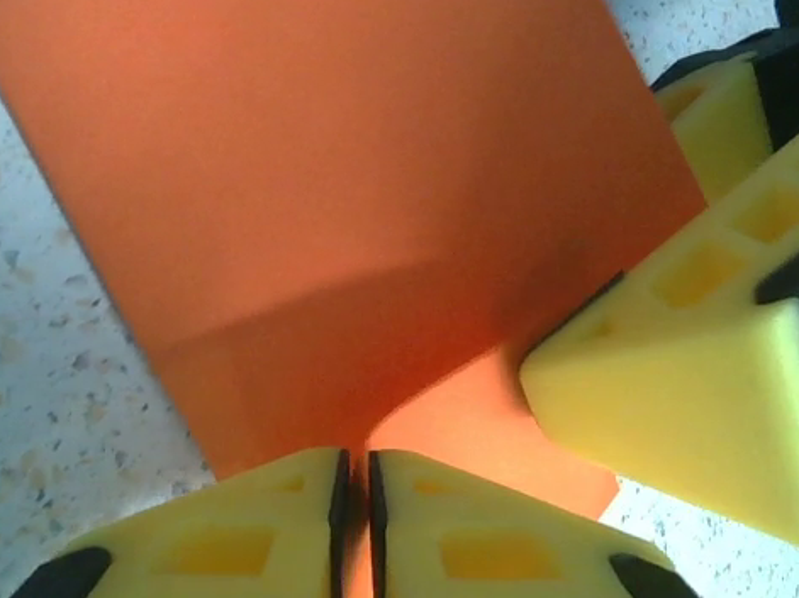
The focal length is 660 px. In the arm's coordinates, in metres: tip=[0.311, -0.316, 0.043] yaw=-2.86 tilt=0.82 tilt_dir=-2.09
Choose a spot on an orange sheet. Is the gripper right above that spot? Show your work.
Orange sheet: pixel (319, 82)
Spot straight below the gripper: (267, 443)
Gap right in the image: about 0.004 m
Gap up in the image: about 0.062 m
Image right, in the arm's axes = (cos(yaw), sin(yaw)) = (cos(-2.86), sin(-2.86)) = (-0.961, -0.278)
Image up, in the arm's axes = (-sin(yaw), cos(yaw)) = (0.278, -0.961)
Move = gap right * image right + gap up * image up = 0.004 * (-0.961, -0.278) + 0.062 * (0.278, -0.961) = (0.013, -0.061) m
New position = tip + move = (0.311, -0.316) + (0.013, -0.061) = (0.324, -0.377) m
Length of the move = sqrt(0.013^2 + (-0.061)^2) = 0.062 m
Lined up (within 0.02 m)? 0.062 >= 0.02, so no
